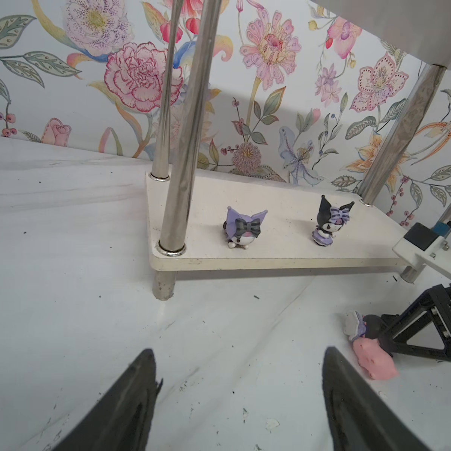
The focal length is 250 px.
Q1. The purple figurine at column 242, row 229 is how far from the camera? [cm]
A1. 26.9 centimetres

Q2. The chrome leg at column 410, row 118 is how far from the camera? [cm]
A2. 49.8 centimetres

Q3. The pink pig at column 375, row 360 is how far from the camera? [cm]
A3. 27.9 centimetres

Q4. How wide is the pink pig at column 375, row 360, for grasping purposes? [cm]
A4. 3.0 centimetres

